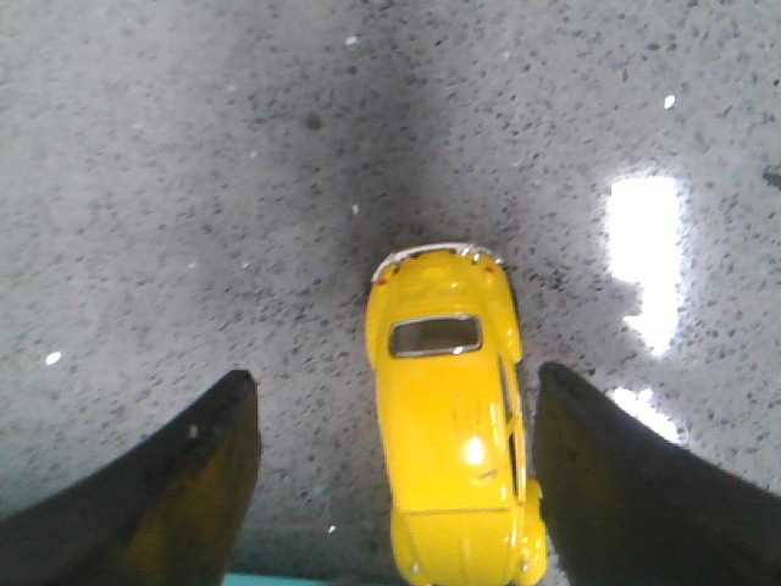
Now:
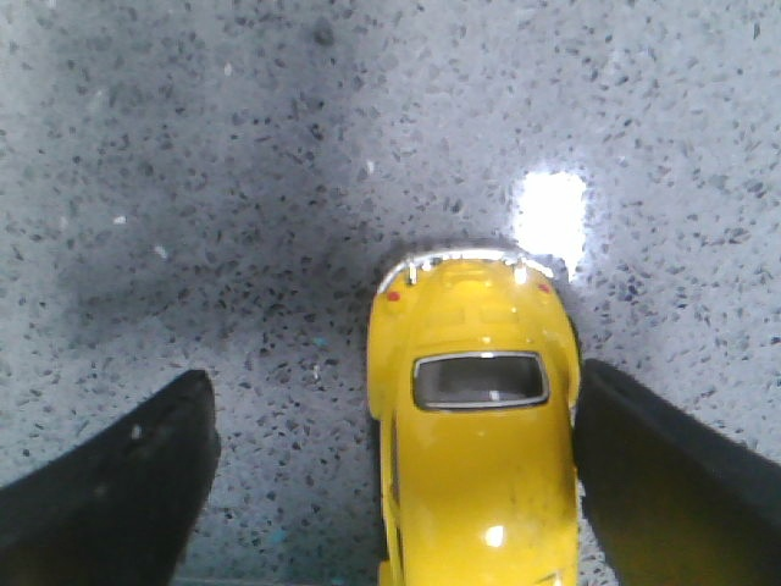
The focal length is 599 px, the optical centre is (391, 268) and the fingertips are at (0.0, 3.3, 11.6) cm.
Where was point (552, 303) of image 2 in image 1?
[495, 281]
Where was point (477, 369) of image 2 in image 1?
[433, 328]
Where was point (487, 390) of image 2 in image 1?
[439, 342]
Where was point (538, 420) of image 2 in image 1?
[471, 363]
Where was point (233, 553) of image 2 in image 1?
[289, 504]
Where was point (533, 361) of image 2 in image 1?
[473, 320]
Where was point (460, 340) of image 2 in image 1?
[423, 308]
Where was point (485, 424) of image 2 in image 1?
[435, 366]
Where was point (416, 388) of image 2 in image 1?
[391, 344]
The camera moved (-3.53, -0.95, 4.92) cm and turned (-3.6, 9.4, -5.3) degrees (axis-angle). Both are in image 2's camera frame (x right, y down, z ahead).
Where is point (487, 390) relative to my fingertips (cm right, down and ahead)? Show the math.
Match in image 1: (439, 342)
Lens distortion: small
With the camera's turn undone = (439, 342) rotated by (3.6, -9.4, 5.3) degrees = (335, 304)
Parallax in x = 335 - 487 = -152 px
Pixels from centre = 335 - 391 = -56 px
Depth = (focal length * move right - pixels from centre * move ahead) / parallax = (599 * (-3.53) - (-56) * 4.92) / (-152) = (-2114.47 - (-275.52)) / (-152) = -1838.95 / (-152) = 12.1 cm
Right of the camera = (x - centre x) * depth / focal length = (487 - 391) * 12.1 / 599 = 1.9 cm
Down from the camera = (y - centre y) * depth / focal length = (390 - 268) * 12.1 / 599 = 2.5 cm
Offset = (right, down, depth) - fingertips = (1.9, 2.5, 12.1) - (0.0, 3.3, 11.6) = (1.9, -0.8, 0.5) cm
Between the fingers? maybe
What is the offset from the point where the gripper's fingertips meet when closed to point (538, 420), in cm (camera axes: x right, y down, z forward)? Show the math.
Match in image 1: (471, 363)
Lens distortion: small
With the camera's turn undone = (471, 363) rotated by (3.6, -9.4, 5.3) degrees = (365, 327)
Parallax in x = 365 - 538 = -173 px
Pixels from centre = 365 - 391 = -26 px
Depth = (focal length * move right - pixels from centre * move ahead) / parallax = (599 * (-3.53) - (-26) * 4.92) / (-173) = (-2114.47 - (-127.92)) / (-173) = -1986.55 / (-173) = 11.5 cm
Right of the camera = (x - centre x) * depth / focal length = (538 - 391) * 11.5 / 599 = 2.8 cm
Down from the camera = (y - centre y) * depth / focal length = (420 - 268) * 11.5 / 599 = 2.9 cm
Offset = (right, down, depth) - fingertips = (2.8, 2.9, 11.5) - (0.0, 3.3, 11.6) = (2.8, -0.4, -0.1) cm
Between the fingers? maybe
